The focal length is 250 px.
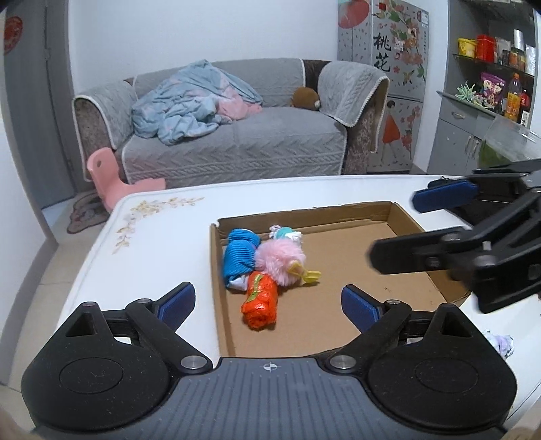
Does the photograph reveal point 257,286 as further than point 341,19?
No

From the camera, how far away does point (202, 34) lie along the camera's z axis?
1.285 metres

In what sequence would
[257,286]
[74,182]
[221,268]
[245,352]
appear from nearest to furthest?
[245,352], [257,286], [221,268], [74,182]

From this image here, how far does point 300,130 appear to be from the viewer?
1201mm

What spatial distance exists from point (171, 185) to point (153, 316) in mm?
1218

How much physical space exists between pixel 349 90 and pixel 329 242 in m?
1.042

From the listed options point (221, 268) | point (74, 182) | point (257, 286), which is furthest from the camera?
point (74, 182)

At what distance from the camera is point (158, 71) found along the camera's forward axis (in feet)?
4.362

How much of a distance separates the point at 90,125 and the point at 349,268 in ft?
4.188

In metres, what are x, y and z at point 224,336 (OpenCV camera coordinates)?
(-0.044, 0.103, 0.225)

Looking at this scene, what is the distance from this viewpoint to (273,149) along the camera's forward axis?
3.914 ft

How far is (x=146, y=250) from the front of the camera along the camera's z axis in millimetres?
397

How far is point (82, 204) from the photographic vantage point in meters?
1.463

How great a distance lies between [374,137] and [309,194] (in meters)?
1.011

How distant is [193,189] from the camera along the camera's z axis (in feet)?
1.832

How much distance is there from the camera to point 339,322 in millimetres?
287

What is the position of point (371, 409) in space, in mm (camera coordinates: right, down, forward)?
(22, 39, 42)

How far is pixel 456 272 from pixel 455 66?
5.895ft

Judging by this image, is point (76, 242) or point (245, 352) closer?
point (245, 352)

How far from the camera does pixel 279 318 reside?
0.965ft

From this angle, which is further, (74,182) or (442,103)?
(74,182)

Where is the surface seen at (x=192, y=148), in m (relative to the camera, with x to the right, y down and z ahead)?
(-0.365, -0.382, 1.113)

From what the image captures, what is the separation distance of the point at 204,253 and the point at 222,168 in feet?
2.883
